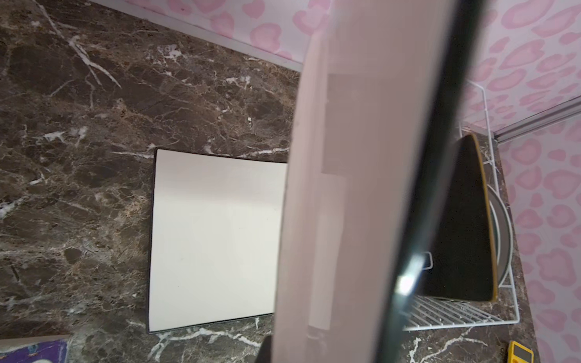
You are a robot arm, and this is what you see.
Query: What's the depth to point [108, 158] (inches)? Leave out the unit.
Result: 13.4
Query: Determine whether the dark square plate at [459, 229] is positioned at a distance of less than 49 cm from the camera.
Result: Yes
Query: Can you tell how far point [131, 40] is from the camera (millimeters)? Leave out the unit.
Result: 396
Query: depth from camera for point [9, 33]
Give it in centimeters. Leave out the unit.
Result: 33.3
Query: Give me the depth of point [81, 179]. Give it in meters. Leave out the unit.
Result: 0.323
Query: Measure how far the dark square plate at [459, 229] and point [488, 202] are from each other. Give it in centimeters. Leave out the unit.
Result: 5.6
